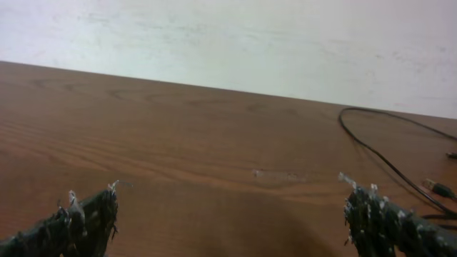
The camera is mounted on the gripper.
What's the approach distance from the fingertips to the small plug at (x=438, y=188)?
21 cm
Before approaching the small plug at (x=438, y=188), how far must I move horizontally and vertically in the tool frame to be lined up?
right: 32 cm, down: 16 cm
